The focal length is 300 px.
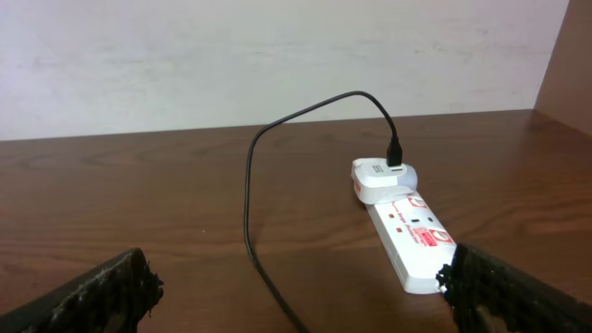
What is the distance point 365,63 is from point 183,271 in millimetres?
479

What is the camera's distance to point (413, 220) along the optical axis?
324 millimetres

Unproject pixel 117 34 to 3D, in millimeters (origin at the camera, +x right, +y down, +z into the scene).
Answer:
(-308, -228, 519)

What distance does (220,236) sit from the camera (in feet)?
1.145

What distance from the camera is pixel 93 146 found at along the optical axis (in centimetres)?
58.1

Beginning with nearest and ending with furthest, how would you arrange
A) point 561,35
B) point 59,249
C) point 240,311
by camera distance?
1. point 240,311
2. point 59,249
3. point 561,35

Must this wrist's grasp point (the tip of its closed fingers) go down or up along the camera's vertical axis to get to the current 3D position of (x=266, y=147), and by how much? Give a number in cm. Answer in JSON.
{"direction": "up", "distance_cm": 6.6}

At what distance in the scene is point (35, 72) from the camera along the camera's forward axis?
54.2 centimetres

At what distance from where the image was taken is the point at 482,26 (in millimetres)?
553

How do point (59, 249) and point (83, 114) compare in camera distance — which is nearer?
point (59, 249)

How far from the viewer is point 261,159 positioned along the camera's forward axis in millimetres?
499

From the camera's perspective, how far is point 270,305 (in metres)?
0.269

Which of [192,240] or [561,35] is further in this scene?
[561,35]

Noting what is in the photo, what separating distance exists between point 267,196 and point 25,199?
360mm

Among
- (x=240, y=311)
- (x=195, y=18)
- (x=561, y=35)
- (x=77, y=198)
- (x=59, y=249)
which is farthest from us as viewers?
(x=561, y=35)

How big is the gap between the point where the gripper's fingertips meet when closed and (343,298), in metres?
0.203

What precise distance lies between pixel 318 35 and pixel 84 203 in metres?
0.464

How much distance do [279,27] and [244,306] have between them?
0.457 m

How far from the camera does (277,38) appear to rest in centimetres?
54.2

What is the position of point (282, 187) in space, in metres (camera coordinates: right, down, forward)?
(-0.015, 0.032, 0.427)

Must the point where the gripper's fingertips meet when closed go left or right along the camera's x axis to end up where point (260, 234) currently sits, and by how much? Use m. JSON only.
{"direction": "left", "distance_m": 0.038}

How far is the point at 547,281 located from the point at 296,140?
0.393 m

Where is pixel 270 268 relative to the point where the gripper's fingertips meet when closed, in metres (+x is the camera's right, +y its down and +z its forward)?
(-0.023, 0.071, 0.212)

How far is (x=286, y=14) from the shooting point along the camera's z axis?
0.523m

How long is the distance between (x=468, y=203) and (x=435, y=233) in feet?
0.390

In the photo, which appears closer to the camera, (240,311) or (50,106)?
(240,311)

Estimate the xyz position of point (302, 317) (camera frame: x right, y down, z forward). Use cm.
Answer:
(0.8, 13.2, 25.9)
